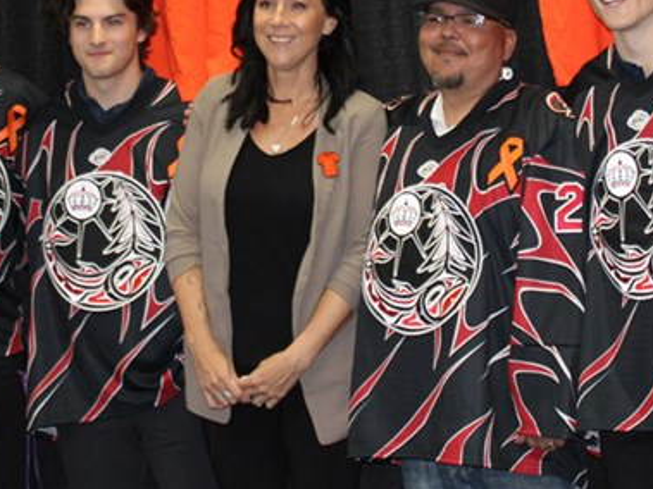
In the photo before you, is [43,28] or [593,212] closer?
[593,212]

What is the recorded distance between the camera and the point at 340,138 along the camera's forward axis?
9.42 ft

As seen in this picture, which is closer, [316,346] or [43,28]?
[316,346]

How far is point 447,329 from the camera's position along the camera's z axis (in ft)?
9.16

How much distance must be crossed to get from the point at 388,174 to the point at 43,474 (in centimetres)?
171

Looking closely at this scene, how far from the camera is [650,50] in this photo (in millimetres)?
2682

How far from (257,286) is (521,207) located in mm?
573

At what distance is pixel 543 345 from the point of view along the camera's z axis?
8.86ft

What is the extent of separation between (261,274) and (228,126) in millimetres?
351

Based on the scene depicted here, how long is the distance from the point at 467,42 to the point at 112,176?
0.88 meters

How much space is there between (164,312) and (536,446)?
2.96 feet

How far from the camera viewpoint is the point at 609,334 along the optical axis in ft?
8.70

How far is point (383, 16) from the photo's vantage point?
3.67 meters

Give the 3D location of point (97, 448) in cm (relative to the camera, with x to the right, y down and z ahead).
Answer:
(-52, 46, 311)

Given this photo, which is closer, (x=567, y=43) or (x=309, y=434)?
(x=309, y=434)

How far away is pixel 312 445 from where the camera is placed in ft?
9.31

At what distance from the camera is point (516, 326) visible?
275 cm

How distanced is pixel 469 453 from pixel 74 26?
4.40 feet

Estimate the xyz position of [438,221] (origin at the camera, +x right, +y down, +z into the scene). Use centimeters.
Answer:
(23, -5, 278)

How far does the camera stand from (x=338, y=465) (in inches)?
112

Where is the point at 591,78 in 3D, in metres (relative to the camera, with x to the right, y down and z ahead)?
(0.56, -0.35, 2.82)
